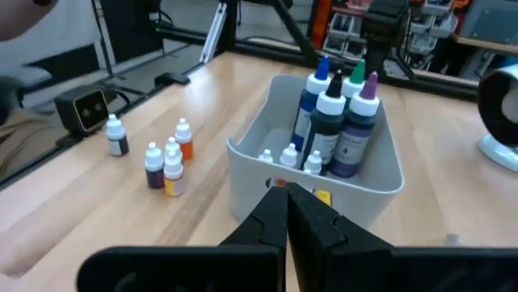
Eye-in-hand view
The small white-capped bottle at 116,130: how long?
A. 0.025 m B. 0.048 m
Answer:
B. 0.048 m
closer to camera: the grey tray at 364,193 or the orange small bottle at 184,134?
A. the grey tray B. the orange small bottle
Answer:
A. the grey tray
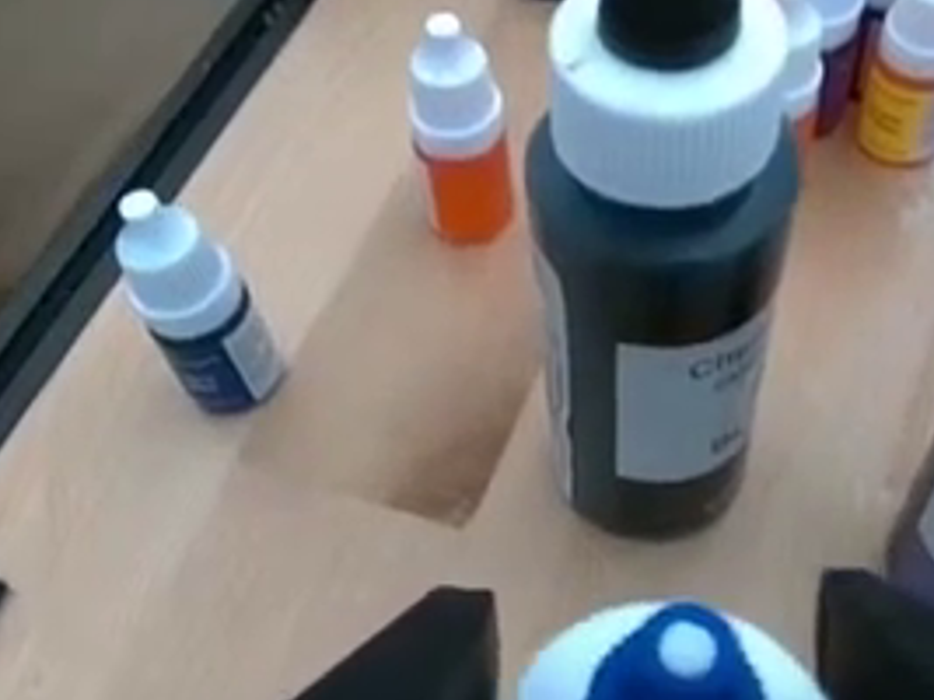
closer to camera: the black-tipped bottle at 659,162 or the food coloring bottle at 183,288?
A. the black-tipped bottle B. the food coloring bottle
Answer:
A. the black-tipped bottle
